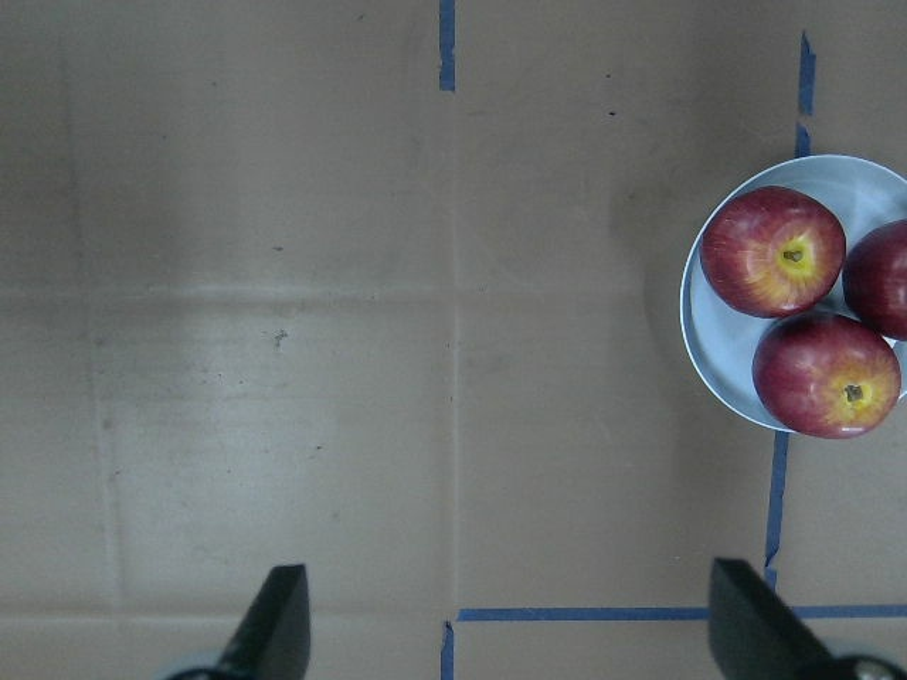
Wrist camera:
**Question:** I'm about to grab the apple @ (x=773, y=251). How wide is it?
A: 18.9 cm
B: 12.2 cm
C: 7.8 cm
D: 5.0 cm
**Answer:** C: 7.8 cm

